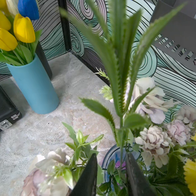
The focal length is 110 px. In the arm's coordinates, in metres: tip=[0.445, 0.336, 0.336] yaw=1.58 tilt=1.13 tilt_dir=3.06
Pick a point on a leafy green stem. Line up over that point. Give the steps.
Leafy green stem: at (119, 85)
Where the gripper would land: (88, 180)
Gap right in the image ≈ -0.008 m (as if seen from straight overhead; perspective puts the point's pixel right of the landing spot)
Gap up in the image ≈ 0.026 m
Image right, in the arm's axes = (cos(yaw), sin(yaw)) = (cos(1.58), sin(1.58)) = (-0.009, 1.000)
Image up, in the arm's axes = (-sin(yaw), cos(yaw)) = (-1.000, -0.009)
Move = gap right × image right + gap up × image up = -0.008 × (-0.009, 1.000) + 0.026 × (-1.000, -0.009) = (-0.026, -0.008) m
New position = tip + move = (0.445, 0.336) + (-0.026, -0.008) = (0.419, 0.328) m
Length of the move = √((-0.026)² + (-0.008)²) = 0.027 m
Already lined up (within 0.02 m)? 0.027 ≥ 0.02, so no
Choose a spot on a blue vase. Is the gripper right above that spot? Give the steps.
Blue vase: at (32, 85)
Where the gripper would land: (88, 180)
Gap right in the image ≈ -0.199 m
Gap up in the image ≈ 0.203 m
Image right, in the arm's axes = (cos(yaw), sin(yaw)) = (cos(1.58), sin(1.58)) = (-0.009, 1.000)
Image up, in the arm's axes = (-sin(yaw), cos(yaw)) = (-1.000, -0.009)
Move = gap right × image right + gap up × image up = -0.199 × (-0.009, 1.000) + 0.203 × (-1.000, -0.009) = (-0.201, -0.201) m
New position = tip + move = (0.445, 0.336) + (-0.201, -0.201) = (0.244, 0.135) m
Length of the move = √((-0.201)² + (-0.201)²) = 0.284 m
Lined up (within 0.02 m)? 0.284 ≥ 0.02, so no
